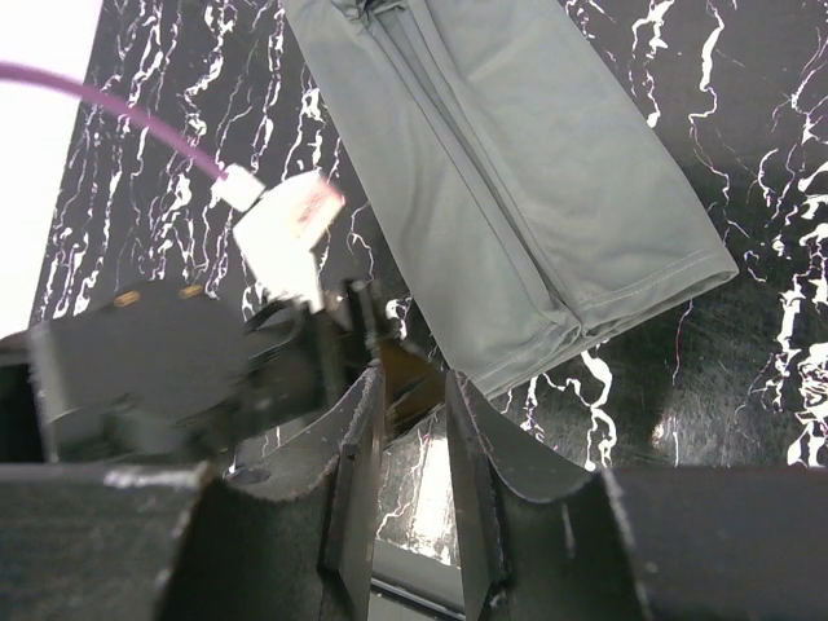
Input: How far off are the gripper fingertips from the grey cloth at x=545, y=227? Use centimetres.
Output: 28.5 cm
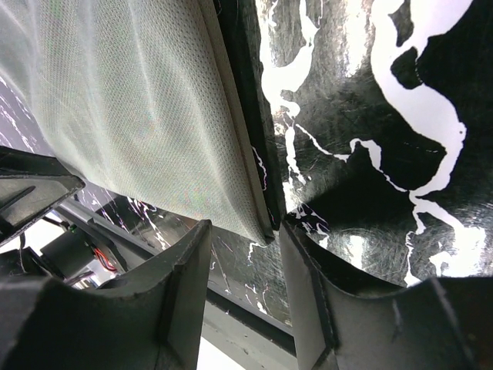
Input: How far off are the gripper fingertips from the grey cloth at x=122, y=81? Use centimetres.
Output: 9.3 cm
